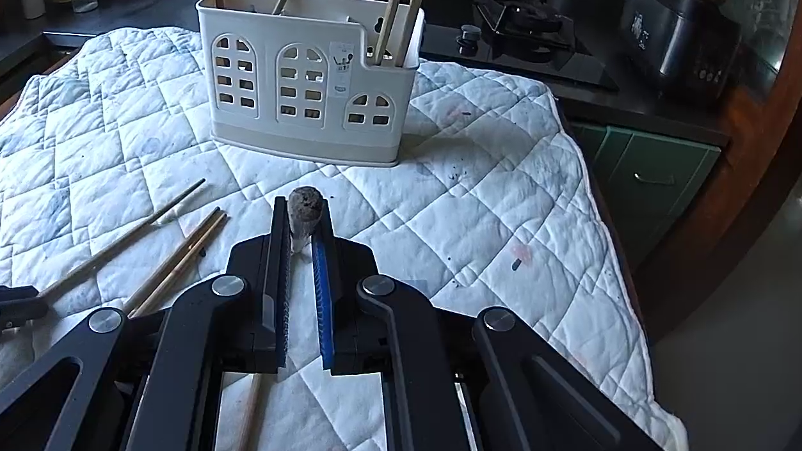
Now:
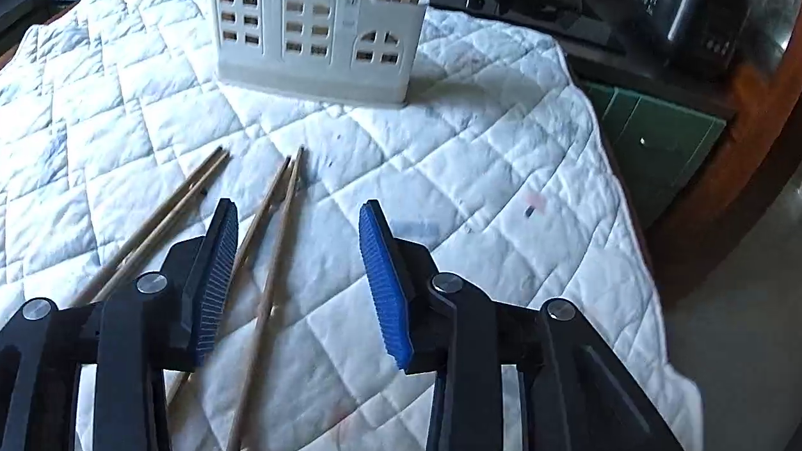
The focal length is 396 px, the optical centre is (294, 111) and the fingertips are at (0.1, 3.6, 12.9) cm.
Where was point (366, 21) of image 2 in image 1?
[357, 86]
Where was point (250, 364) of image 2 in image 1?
[249, 414]
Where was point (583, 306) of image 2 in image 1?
[566, 350]
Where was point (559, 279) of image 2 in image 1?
[544, 328]
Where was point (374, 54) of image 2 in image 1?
[366, 117]
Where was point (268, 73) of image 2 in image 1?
[263, 134]
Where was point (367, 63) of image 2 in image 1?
[359, 124]
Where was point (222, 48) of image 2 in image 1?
[219, 110]
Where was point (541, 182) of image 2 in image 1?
[529, 234]
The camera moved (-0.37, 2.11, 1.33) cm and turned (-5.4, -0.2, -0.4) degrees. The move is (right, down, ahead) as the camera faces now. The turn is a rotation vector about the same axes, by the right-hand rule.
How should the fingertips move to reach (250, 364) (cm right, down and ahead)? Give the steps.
Same point in image 1: (249, 414)
Lens distortion: too large to triangulate
Depth by eye ≈ 18.3 cm
Right of the camera ≈ -2.4 cm
Down from the camera ≈ 13.8 cm
Offset = (right, down, depth) - fingertips = (-2.4, 13.8, 18.3) - (0.1, 3.6, 12.9) = (-2.5, 10.2, 5.4) cm
Would closing now pinch that exact spot? no
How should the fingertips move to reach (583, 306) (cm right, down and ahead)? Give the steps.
Same point in image 1: (566, 350)
Lens distortion: too large to triangulate
Depth by eye ≈ 19.6 cm
Right of the camera ≈ 20.2 cm
Down from the camera ≈ 13.6 cm
Offset = (right, down, depth) - fingertips = (20.2, 13.6, 19.6) - (0.1, 3.6, 12.9) = (20.1, 10.0, 6.7) cm
Would closing now pinch that exact spot? no
